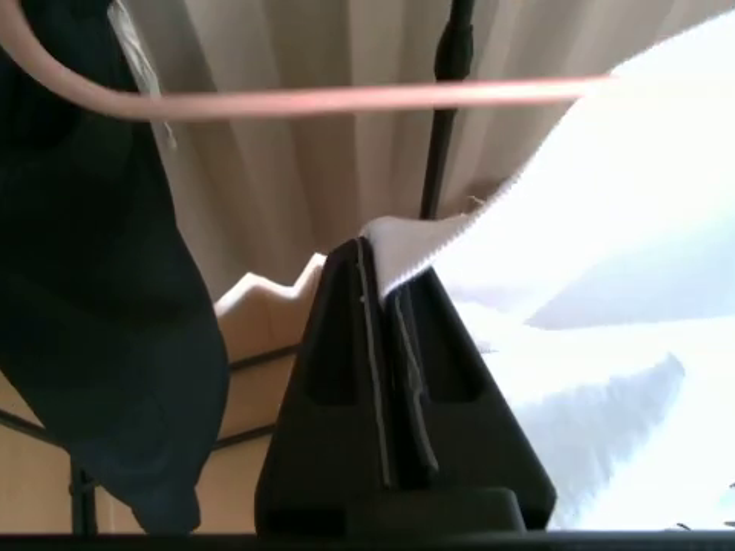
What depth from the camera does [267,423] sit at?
1.066 metres

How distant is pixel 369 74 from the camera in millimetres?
776

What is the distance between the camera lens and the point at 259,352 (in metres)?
1.142

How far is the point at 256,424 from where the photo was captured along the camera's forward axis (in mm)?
1062

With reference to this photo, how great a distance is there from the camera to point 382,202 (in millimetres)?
1047

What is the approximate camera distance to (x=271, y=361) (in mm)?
1133

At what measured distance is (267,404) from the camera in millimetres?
1083

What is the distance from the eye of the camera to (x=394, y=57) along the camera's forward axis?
0.762 m

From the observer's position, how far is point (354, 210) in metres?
1.051
